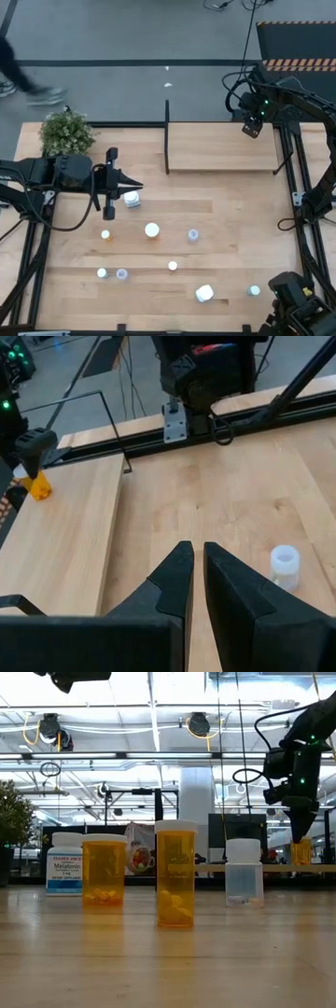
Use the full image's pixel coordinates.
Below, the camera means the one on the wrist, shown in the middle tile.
For alignment with the shelf board located at 68,533, the direction of travel is left.
Counting only the direction the gripper points, the shelf board located at 68,533 is ahead of the jaw tips by 34.7 cm.
